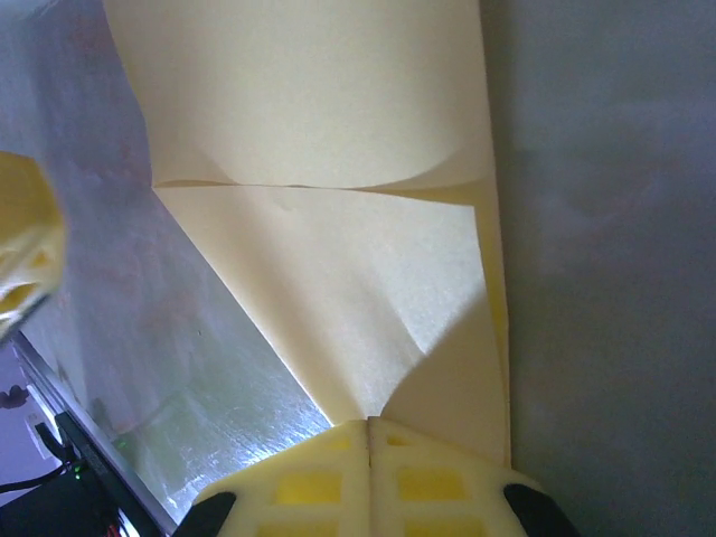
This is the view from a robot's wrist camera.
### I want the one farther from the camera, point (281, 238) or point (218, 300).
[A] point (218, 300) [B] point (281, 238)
A

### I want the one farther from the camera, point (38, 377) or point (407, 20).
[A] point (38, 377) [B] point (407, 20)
A

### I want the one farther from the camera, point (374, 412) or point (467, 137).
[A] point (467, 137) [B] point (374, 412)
B

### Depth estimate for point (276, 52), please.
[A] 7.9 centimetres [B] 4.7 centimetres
A

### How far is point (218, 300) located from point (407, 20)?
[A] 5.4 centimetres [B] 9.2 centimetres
B

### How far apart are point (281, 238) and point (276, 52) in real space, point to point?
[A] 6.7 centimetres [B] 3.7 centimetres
B

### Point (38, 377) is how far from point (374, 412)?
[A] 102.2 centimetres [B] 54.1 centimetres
B

